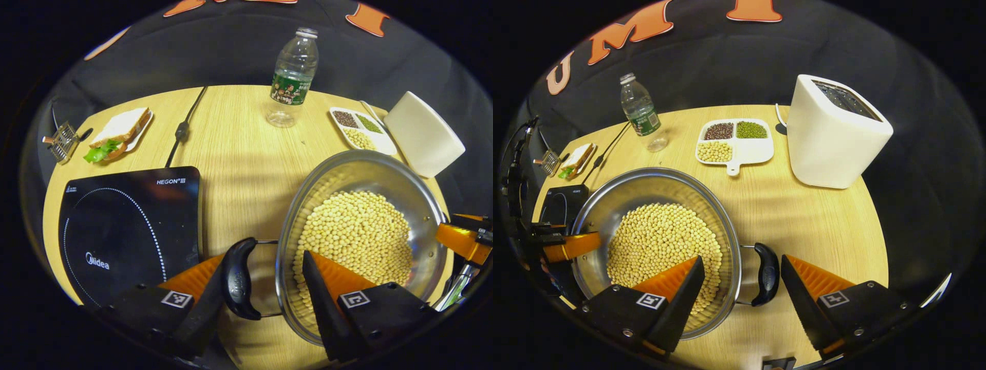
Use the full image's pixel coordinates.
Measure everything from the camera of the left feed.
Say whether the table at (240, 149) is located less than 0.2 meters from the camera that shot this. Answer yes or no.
no
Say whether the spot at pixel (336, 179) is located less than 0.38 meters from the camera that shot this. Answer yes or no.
yes
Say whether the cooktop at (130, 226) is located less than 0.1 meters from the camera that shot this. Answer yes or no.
no
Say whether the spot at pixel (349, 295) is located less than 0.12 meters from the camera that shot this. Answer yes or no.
yes
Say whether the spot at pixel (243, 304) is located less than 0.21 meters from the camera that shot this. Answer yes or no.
yes
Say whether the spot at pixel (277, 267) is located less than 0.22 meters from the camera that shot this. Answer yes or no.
yes
